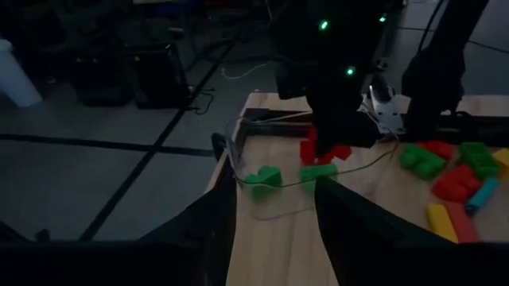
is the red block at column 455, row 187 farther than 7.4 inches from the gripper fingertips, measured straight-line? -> Yes
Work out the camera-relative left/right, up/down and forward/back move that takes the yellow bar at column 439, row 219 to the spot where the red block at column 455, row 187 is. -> Right 1.7 inches, then up 1.7 inches, then forward 0.9 inches
